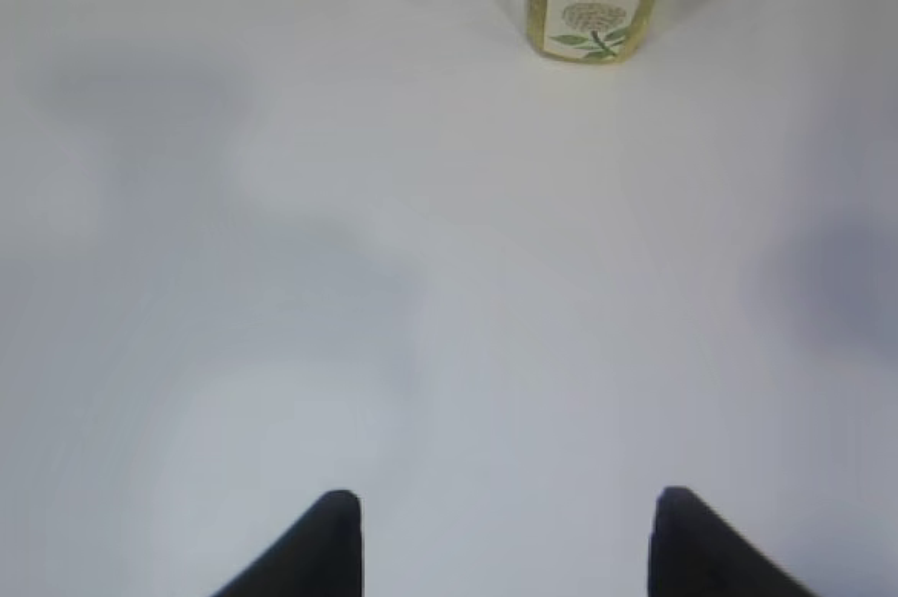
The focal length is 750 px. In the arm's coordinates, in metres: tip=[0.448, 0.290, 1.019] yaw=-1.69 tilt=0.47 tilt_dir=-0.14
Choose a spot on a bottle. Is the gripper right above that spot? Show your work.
Bottle: pixel (580, 31)
Spot straight below the gripper: (489, 460)
Error right in the image ≈ 0.039 m
Error up in the image ≈ 0.202 m
Image right, in the arm's axes = (cos(yaw), sin(yaw)) = (cos(-1.69), sin(-1.69)) = (-0.119, -0.993)
Image up, in the arm's axes = (-sin(yaw), cos(yaw)) = (0.993, -0.119)
Move = error right * image right + error up * image up = 0.039 * (-0.119, -0.993) + 0.202 * (0.993, -0.119) = (0.196, -0.063) m
New position = tip + move = (0.448, 0.290) + (0.196, -0.063) = (0.644, 0.227) m
Distance to move = sqrt(0.196^2 + (-0.063)^2) = 0.206 m
Lined up (within 0.02 m)? 0.206 >= 0.02, so no
